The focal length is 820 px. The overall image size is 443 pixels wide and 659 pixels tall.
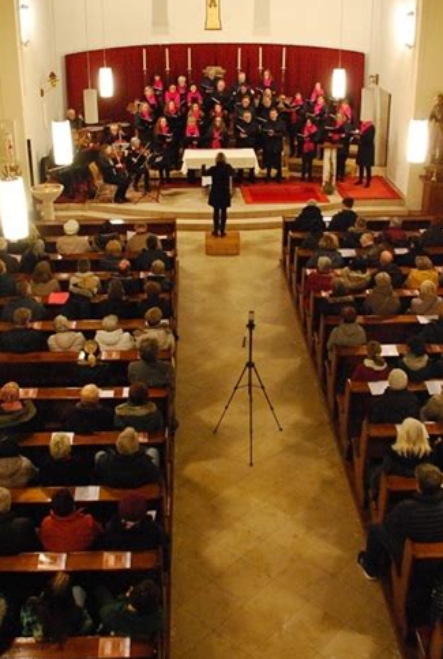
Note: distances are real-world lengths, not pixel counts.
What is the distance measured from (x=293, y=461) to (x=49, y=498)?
2.66m

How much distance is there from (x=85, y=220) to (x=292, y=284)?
381 centimetres

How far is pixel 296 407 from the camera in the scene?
8396 millimetres

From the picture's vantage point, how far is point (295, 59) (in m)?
18.4

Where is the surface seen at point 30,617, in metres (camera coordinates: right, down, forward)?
(-1.06, 1.60, 4.70)

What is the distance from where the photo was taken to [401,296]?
895 cm

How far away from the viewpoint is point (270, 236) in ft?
43.8

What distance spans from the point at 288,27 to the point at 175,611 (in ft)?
49.3

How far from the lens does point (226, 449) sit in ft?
25.3

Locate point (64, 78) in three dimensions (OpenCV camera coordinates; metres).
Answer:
(-3.31, -5.29, 17.00)

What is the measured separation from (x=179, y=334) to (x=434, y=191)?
5.62 m

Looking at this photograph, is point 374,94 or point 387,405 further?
point 374,94

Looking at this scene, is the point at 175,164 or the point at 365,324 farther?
the point at 175,164

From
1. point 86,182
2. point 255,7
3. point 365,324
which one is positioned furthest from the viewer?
point 255,7

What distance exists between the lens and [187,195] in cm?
1487

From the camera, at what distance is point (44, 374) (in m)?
7.62

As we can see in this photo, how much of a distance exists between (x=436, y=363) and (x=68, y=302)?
3766 millimetres

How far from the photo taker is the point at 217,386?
8769mm

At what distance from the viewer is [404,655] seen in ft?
18.1

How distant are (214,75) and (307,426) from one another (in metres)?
12.0

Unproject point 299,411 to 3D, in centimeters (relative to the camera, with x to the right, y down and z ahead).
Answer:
(78, 82, 833)

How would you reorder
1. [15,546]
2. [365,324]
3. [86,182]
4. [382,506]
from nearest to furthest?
1. [15,546]
2. [382,506]
3. [365,324]
4. [86,182]

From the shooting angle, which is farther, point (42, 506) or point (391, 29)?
point (391, 29)
